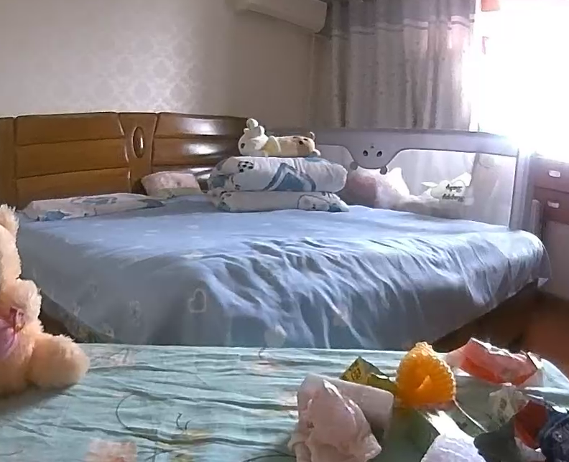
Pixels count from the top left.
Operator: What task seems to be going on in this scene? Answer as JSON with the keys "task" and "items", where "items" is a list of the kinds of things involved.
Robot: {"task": "possibly tidying up clutter from a cloth-covered surface", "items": ["crumpled wrappers", "crumpled tissue", "white roll"]}
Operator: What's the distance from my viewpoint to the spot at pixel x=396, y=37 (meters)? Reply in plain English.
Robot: Somewhere near 3.05m.
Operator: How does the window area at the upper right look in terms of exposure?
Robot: Overexposed, washed out to white
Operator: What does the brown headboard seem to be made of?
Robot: Polished wood
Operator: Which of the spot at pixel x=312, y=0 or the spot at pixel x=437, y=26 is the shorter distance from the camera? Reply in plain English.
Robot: The spot at pixel x=437, y=26, it seems.
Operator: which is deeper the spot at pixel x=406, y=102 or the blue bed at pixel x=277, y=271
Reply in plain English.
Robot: The spot at pixel x=406, y=102 sits farther back.
